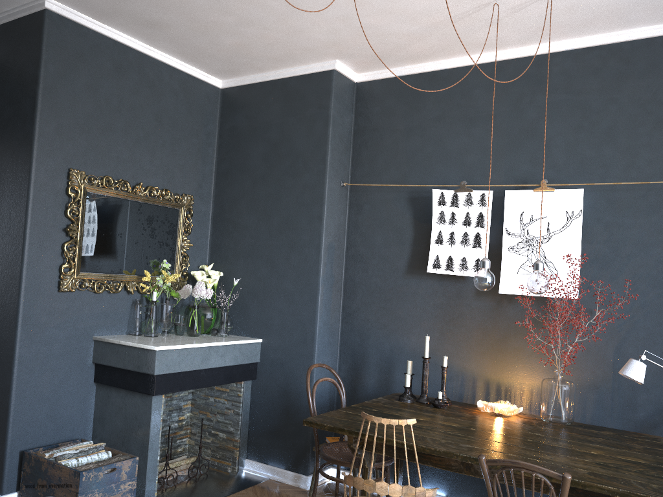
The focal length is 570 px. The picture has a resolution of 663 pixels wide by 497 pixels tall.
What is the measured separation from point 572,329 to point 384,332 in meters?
1.25

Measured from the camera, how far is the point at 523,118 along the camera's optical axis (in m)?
3.66

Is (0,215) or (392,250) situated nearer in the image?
(0,215)

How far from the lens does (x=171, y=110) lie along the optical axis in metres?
4.27

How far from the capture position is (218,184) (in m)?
4.63

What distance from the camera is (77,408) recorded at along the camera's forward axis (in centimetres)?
369

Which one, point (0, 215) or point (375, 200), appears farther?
point (375, 200)

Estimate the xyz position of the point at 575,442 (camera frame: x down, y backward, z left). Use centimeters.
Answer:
(89, -277, -118)

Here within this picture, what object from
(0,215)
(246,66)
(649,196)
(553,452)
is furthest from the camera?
(246,66)

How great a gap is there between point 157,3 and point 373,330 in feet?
8.31

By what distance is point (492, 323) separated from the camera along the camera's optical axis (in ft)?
12.0

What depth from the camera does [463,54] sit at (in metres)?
3.84

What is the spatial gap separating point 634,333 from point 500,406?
0.86 m

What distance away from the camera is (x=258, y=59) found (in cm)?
416

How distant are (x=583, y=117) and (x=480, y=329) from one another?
4.74 feet

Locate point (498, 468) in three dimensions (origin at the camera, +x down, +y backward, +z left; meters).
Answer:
(0.87, -2.36, -0.69)

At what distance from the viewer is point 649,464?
2482 millimetres

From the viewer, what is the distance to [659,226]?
10.5 ft

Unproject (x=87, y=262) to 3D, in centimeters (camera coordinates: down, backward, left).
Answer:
(3, -369, 157)

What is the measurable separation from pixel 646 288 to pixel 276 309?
2404 mm

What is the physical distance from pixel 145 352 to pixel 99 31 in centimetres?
209

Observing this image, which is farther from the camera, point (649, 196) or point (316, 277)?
point (316, 277)

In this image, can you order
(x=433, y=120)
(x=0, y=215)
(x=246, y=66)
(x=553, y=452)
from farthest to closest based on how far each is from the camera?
1. (x=246, y=66)
2. (x=433, y=120)
3. (x=0, y=215)
4. (x=553, y=452)
